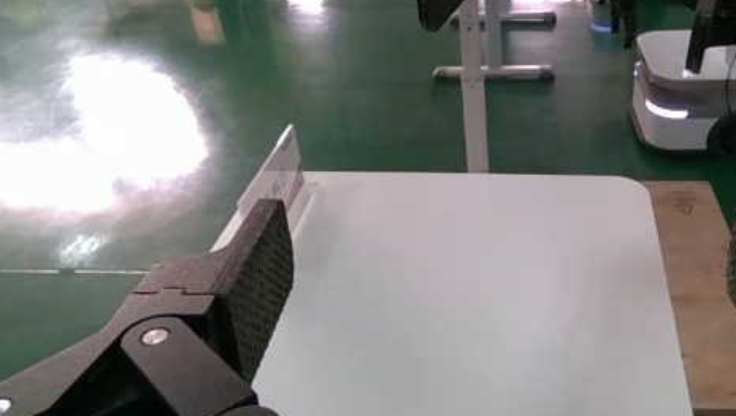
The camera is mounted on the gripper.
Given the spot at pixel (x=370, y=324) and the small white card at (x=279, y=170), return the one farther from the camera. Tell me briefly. The small white card at (x=279, y=170), it's more distant.
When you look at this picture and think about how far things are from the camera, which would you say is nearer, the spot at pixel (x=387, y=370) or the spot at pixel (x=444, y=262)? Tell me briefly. Closer: the spot at pixel (x=387, y=370)
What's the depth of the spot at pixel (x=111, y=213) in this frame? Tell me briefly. Its depth is about 244.9 centimeters.
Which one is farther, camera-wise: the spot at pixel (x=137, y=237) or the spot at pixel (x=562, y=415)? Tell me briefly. The spot at pixel (x=137, y=237) is the more distant one.
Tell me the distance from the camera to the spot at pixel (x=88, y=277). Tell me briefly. I'd estimate 219.9 centimeters.
